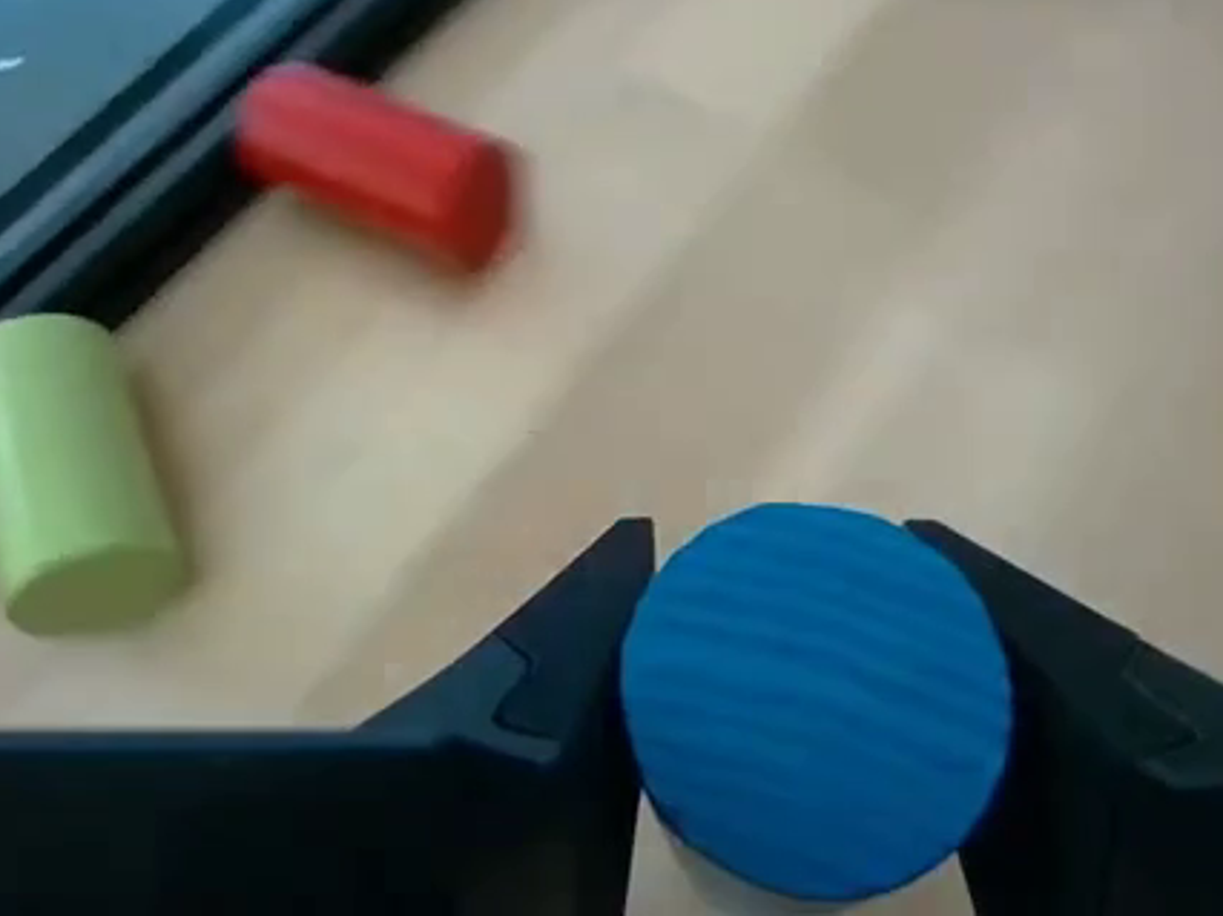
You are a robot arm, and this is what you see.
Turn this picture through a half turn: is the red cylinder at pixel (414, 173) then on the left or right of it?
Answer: Right.
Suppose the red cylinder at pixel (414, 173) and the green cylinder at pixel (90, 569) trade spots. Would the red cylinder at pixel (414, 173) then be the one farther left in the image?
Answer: Yes.
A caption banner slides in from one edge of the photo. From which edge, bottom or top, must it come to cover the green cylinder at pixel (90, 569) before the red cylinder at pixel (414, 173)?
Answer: Bottom.
